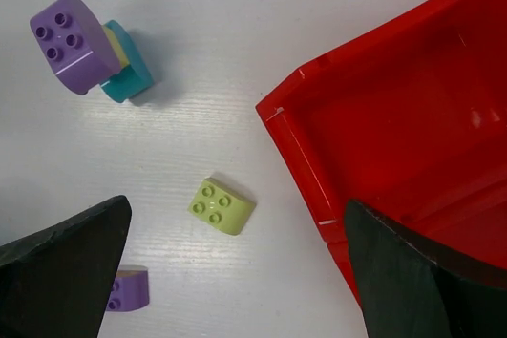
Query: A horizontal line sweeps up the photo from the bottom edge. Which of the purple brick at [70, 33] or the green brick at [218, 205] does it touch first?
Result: The green brick
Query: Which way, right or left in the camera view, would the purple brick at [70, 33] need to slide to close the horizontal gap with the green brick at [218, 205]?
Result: Right
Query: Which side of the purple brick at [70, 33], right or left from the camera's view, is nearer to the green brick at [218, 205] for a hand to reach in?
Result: Right
